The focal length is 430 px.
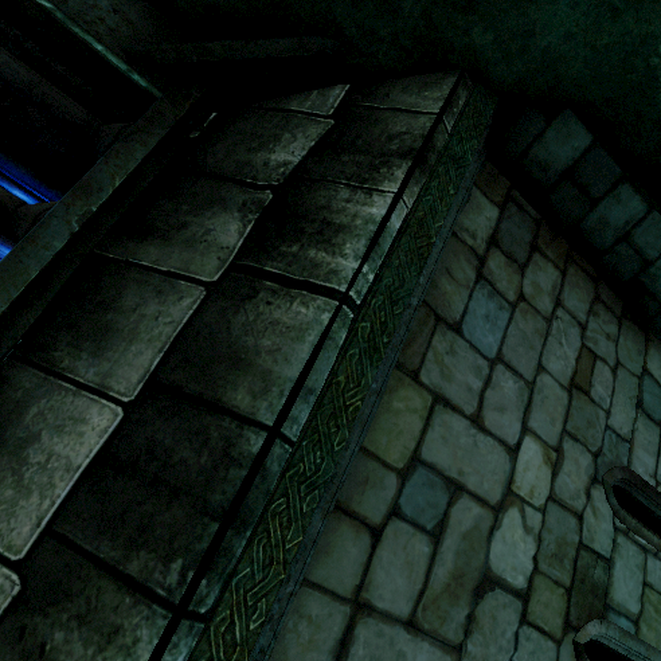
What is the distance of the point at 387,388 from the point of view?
2.08m

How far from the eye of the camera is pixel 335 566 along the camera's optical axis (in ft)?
5.73

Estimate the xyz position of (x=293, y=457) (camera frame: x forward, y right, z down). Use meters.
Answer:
(1.57, -0.14, 0.47)

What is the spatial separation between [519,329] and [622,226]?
1.21 m

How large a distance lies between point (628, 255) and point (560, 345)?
97cm

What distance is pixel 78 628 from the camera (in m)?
1.28

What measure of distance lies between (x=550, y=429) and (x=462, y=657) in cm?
135

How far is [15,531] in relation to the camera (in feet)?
4.82

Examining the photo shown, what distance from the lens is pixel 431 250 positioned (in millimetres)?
2167

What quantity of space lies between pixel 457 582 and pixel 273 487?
1.17 metres

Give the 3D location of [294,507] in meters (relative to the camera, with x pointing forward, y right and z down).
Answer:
(1.53, -0.13, 0.65)

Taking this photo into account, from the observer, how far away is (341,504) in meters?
1.83

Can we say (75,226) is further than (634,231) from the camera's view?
No

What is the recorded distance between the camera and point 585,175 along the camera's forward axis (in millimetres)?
2909

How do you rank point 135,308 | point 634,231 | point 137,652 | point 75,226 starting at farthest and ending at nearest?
point 634,231
point 75,226
point 135,308
point 137,652

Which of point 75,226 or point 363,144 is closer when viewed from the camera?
point 75,226

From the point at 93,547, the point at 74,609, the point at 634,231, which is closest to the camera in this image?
the point at 74,609

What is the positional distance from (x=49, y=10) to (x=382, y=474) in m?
2.94

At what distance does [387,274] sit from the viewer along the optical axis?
1986 mm

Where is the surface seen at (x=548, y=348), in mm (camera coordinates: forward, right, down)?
(2735, 1402, 122)

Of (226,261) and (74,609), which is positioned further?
(226,261)

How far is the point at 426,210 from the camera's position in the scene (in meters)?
2.20

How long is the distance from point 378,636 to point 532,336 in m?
1.90
